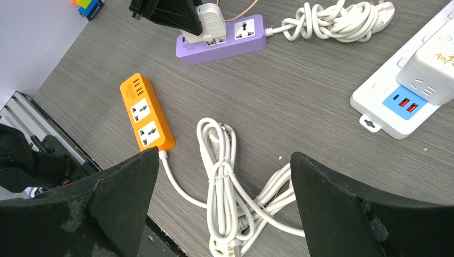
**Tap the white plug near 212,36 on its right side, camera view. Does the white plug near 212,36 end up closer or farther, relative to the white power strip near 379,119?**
Farther.

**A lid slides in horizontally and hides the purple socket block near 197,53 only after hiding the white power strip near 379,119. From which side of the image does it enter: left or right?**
Right.

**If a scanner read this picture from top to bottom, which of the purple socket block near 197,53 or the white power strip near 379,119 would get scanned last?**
The white power strip.

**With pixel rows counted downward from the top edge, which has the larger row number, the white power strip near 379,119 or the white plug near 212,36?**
The white power strip.

